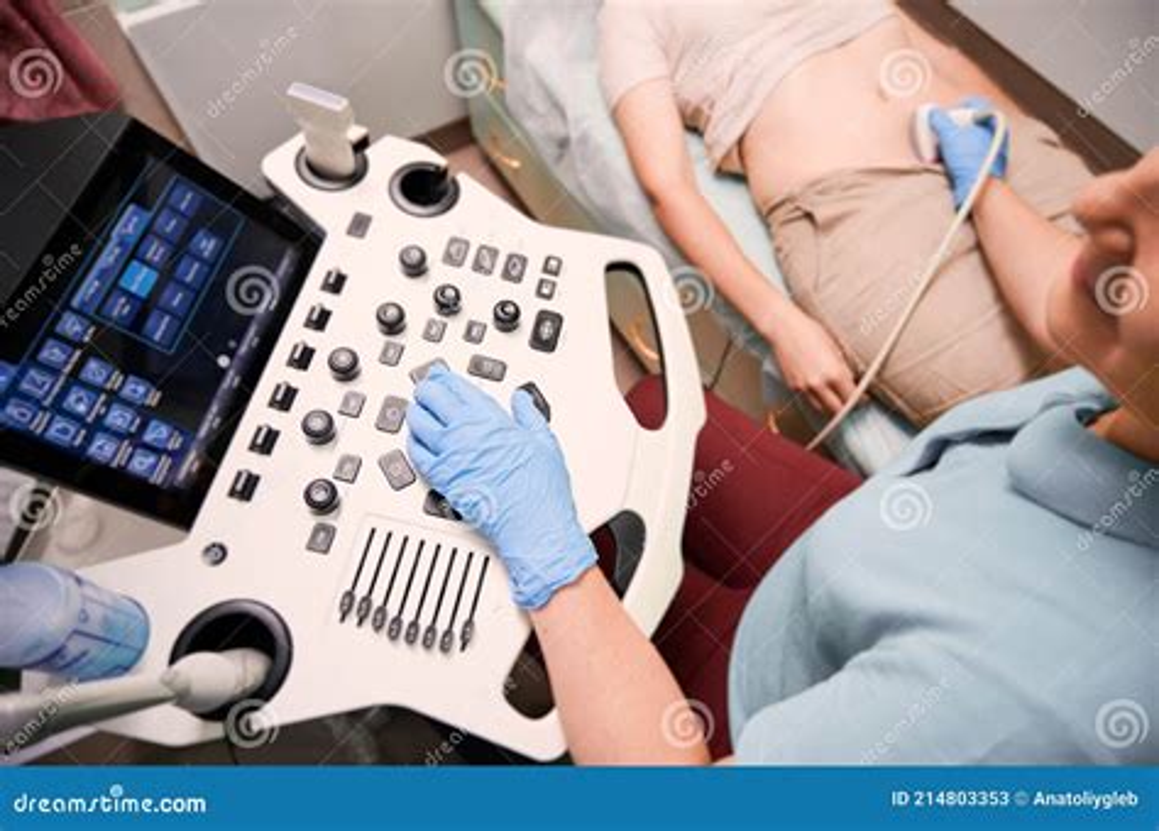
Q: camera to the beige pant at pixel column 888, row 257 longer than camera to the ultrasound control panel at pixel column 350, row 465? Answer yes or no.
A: Yes
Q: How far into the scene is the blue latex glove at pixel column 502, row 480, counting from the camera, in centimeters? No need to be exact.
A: 75
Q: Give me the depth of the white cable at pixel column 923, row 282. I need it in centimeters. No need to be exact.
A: 101
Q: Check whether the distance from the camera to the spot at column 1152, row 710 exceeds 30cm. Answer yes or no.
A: Yes
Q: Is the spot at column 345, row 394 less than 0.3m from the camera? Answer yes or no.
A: No
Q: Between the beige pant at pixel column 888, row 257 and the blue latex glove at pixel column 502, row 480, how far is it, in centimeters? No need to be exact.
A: 55
